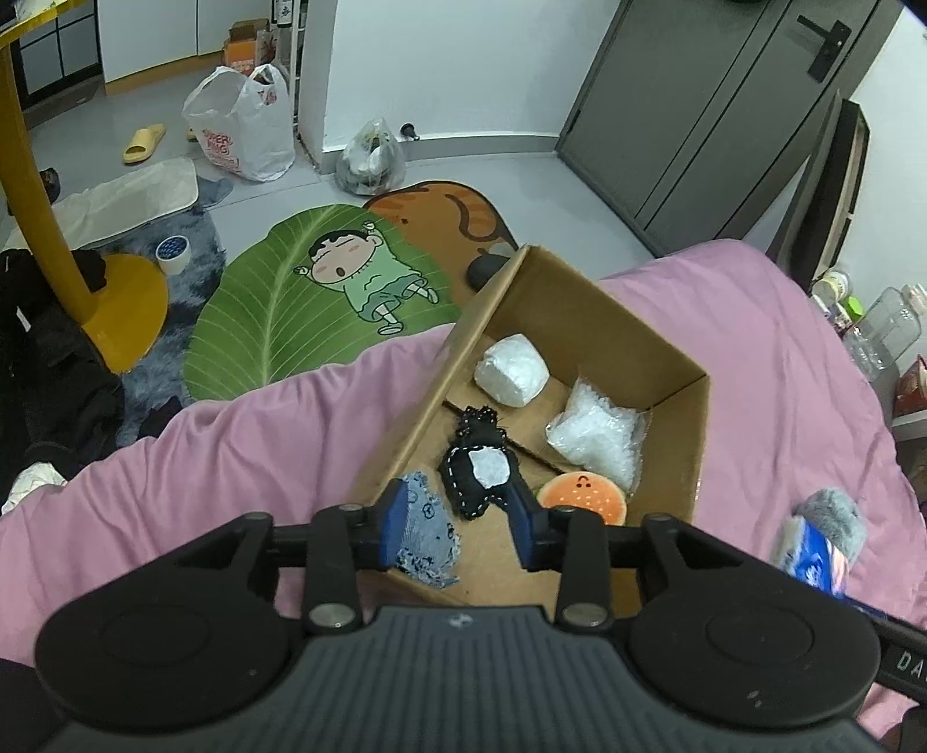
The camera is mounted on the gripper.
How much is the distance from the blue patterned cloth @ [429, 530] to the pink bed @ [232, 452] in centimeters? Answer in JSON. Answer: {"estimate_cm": 13.5}
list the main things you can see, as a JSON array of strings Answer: ["robot gripper", "cardboard box", "black stitched item", "blue patterned cloth", "orange round item with a face", "crumpled clear plastic", "white wrapped lump", "pink bedding", "leaf-shaped mat", "plastic bags", "yellow slipper", "yellow stand", "grey door", "glass bottle"]
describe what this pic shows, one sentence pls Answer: A black gripper is held over an open cardboard box with a few small items in it, sitting on pink bedding in a room with mats and plastic bags on the floor.
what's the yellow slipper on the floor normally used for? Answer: wearing on the foot indoors
